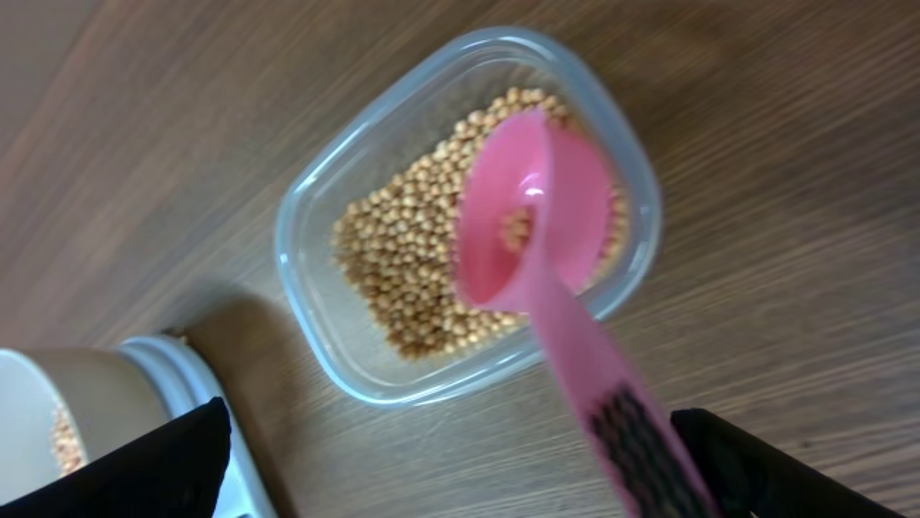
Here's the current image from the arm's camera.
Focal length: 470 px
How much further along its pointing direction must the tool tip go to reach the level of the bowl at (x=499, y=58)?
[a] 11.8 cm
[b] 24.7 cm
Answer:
a
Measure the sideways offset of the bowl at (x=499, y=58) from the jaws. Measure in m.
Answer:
0.016 m right
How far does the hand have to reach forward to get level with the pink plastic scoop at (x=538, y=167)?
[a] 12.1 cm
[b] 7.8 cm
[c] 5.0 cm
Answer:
a
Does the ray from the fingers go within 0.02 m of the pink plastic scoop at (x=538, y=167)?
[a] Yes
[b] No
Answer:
b
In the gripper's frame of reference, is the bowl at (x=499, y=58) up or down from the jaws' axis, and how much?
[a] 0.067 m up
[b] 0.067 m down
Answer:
a
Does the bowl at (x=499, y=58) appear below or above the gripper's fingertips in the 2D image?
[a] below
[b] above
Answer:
b
